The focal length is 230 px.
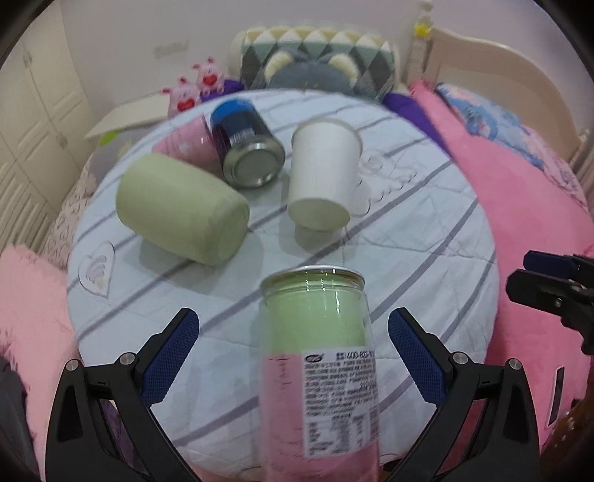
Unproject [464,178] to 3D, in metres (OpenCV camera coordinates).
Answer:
(0.249, -0.094, 0.252)

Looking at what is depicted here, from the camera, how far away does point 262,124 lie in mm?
209

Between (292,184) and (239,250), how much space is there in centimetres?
7.2

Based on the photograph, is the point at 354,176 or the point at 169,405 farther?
the point at 354,176

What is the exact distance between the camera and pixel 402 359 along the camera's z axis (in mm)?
88

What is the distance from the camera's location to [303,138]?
0.188m

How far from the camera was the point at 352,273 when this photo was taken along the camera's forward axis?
127 millimetres

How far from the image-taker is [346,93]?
690 mm

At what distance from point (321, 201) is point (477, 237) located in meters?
0.190

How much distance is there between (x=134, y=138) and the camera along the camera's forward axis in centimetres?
78.9

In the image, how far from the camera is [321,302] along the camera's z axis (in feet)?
0.370

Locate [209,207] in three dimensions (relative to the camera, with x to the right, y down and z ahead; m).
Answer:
(-0.055, -0.025, 0.147)

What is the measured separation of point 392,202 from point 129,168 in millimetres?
252

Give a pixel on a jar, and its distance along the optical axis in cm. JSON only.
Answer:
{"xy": [319, 356], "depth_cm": 9.6}

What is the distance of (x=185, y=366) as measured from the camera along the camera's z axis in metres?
0.140

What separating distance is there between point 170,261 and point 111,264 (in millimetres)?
77

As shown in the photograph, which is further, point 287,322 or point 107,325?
point 107,325

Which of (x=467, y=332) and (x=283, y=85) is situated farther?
(x=283, y=85)
